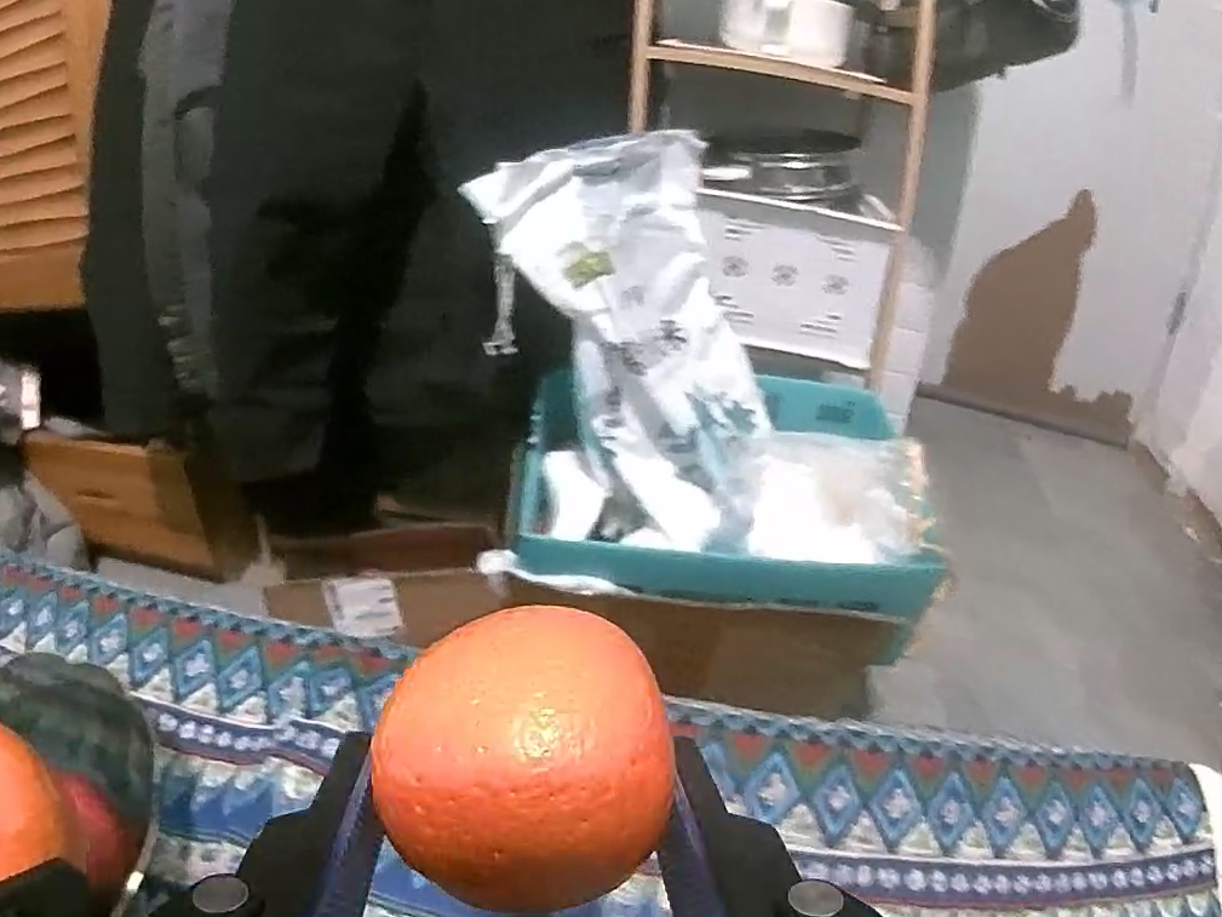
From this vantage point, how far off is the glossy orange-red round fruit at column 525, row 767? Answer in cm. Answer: That's 9.0 centimetres.
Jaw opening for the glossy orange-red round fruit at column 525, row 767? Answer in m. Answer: 0.041 metres, roughly.
